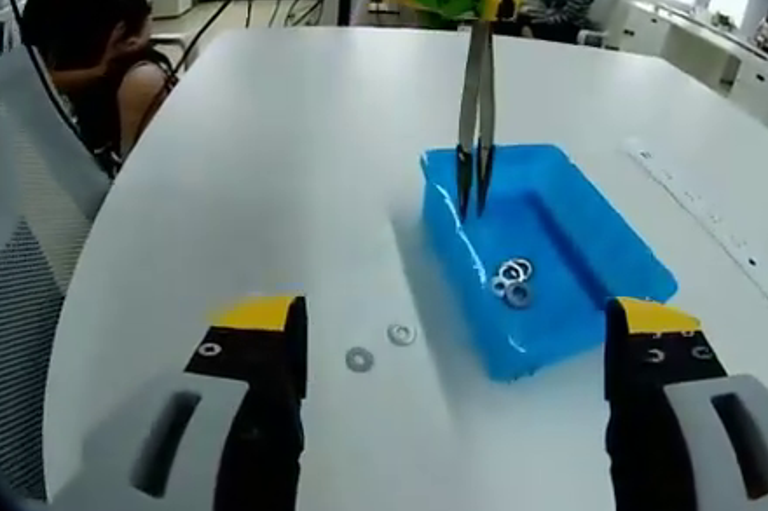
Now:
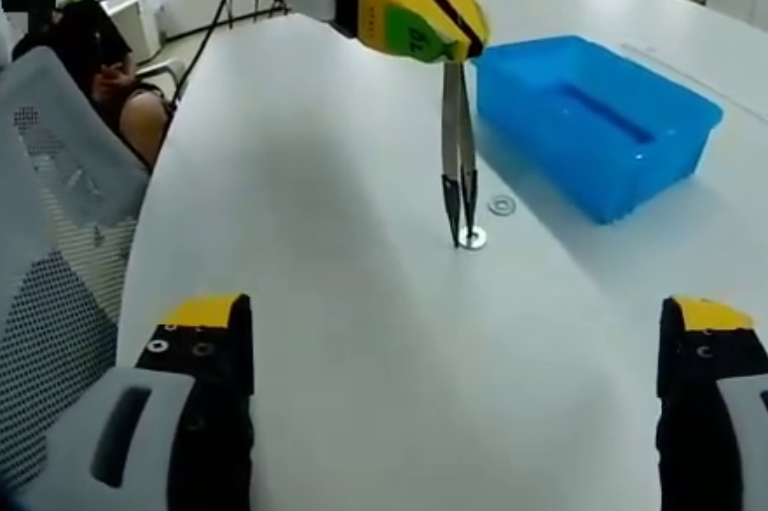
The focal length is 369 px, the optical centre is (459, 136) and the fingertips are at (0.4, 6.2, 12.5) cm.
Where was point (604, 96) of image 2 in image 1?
[567, 223]
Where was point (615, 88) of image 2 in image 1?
[579, 219]
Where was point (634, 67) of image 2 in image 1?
[603, 203]
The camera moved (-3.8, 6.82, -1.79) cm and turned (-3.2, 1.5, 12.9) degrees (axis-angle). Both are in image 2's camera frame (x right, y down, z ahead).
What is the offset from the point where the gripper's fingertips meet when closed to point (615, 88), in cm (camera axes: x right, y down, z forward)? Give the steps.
In image 1: (579, 219)
Lens distortion: too large to triangulate
Depth ≈ 29.7 cm
Right of the camera ≈ 13.5 cm
Down from the camera ≈ -4.2 cm
Offset = (right, down, depth) - fingertips = (13.5, -4.2, 29.7) - (0.4, 6.2, 12.5) = (13.1, -10.4, 17.2) cm
Would the fingertips close on that exact spot? no
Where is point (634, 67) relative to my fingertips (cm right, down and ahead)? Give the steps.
In image 1: (603, 203)
Lens distortion: too large to triangulate
Depth ≈ 27.5 cm
Right of the camera ≈ 14.4 cm
Down from the camera ≈ -5.7 cm
Offset = (right, down, depth) - fingertips = (14.4, -5.7, 27.5) - (0.4, 6.2, 12.5) = (14.0, -11.9, 15.0) cm
Would the fingertips close on that exact spot? no
